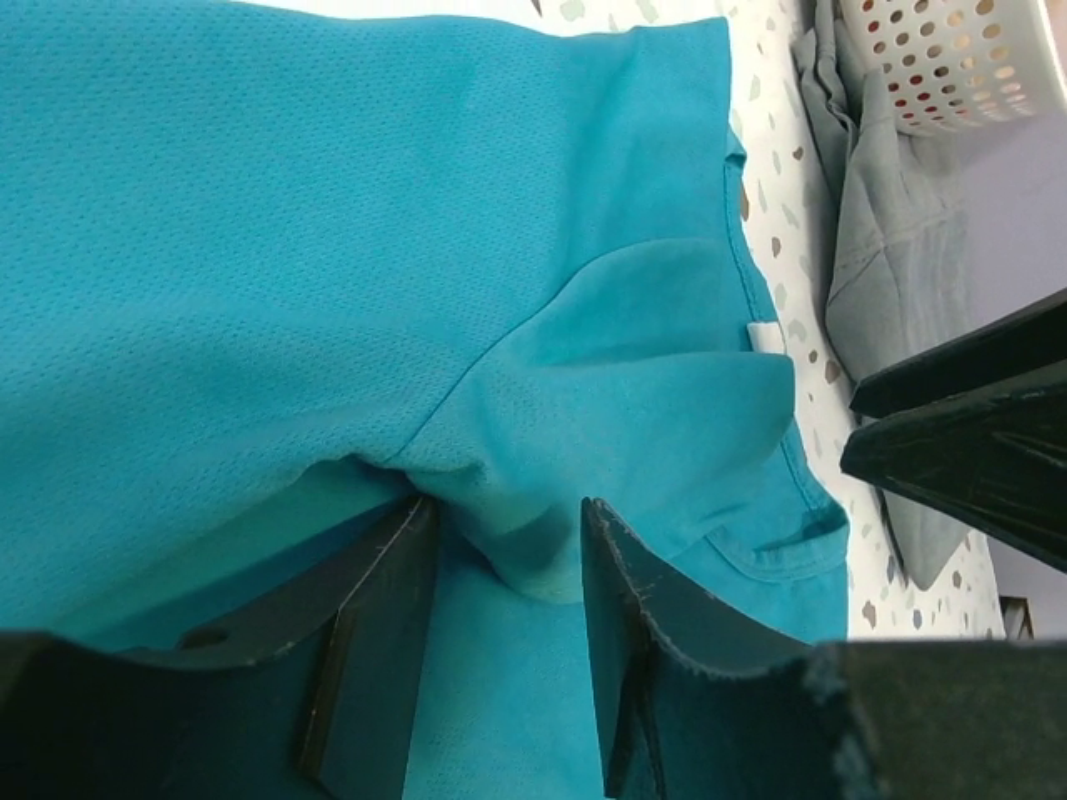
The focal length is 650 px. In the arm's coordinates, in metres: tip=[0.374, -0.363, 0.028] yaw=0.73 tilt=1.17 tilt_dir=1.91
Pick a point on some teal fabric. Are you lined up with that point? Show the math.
Teal fabric: pixel (327, 265)
Where the gripper would land if it went straight down: (508, 512)
Error right in the picture ≈ -0.045 m
Error up in the picture ≈ 0.048 m
Picture right, in the arm's axes = (cos(yaw), sin(yaw)) = (cos(0.73), sin(0.73)) = (0.745, 0.667)
Picture up, in the arm's axes = (-sin(yaw), cos(yaw)) = (-0.667, 0.745)
Move = error right × picture right + error up × picture up = -0.045 × (0.745, 0.667) + 0.048 × (-0.667, 0.745) = (-0.066, 0.006) m
Goal = tip + move = (0.374, -0.363) + (-0.066, 0.006) = (0.308, -0.357) m
Distance to move = √((-0.066)² + 0.006²) = 0.066 m
Lined up (within 0.02 m)? 0.066 ≥ 0.02, so no
